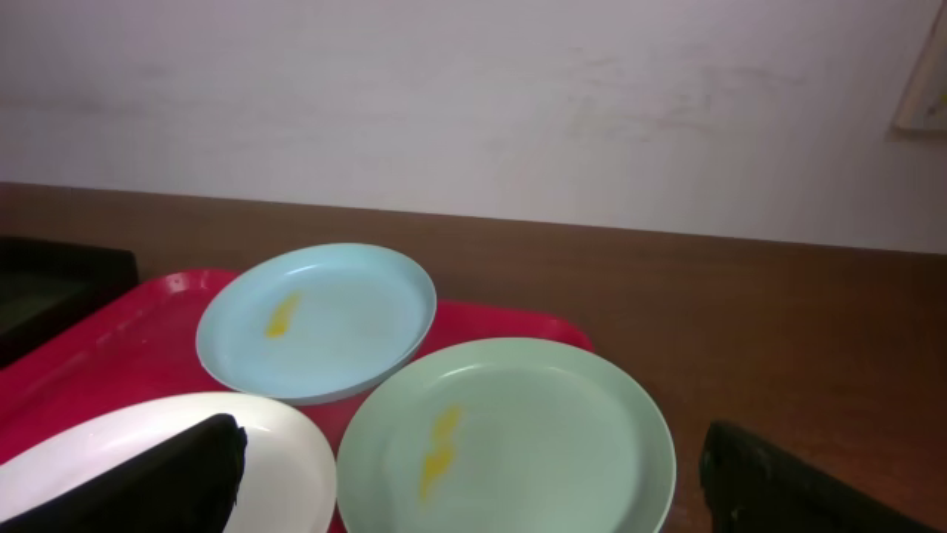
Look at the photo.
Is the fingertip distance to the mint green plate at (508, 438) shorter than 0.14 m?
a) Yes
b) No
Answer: b
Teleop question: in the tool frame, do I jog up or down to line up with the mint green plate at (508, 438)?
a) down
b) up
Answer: a
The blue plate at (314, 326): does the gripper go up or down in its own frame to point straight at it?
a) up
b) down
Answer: b
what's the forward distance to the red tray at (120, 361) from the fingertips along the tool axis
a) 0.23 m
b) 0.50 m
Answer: a
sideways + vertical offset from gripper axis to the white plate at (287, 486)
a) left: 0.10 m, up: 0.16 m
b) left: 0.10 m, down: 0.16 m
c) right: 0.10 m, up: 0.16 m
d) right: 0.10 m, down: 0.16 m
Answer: b
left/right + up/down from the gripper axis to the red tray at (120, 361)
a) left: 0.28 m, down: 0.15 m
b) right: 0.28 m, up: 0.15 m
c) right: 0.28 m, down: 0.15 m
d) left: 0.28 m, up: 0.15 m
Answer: a
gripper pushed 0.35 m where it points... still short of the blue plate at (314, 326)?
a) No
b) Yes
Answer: a
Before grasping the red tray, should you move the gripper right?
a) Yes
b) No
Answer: b
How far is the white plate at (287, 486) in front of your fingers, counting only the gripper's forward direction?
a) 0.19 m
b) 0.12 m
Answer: b
